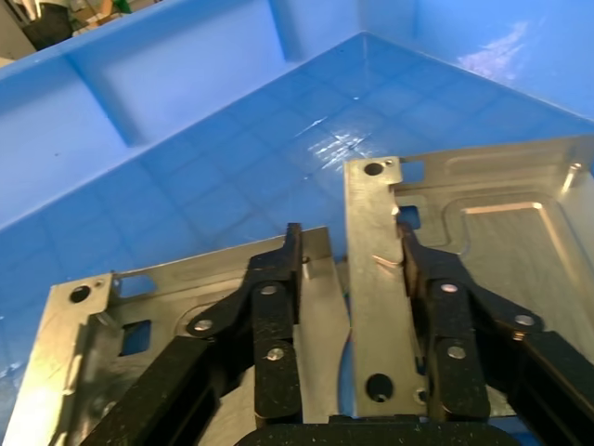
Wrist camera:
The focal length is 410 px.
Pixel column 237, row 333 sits 11.0cm from the camera.
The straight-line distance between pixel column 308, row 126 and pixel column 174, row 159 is 9.9cm.
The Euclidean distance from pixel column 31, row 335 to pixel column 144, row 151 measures 14.5cm.
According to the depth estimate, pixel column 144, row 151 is 30.9cm from the camera.
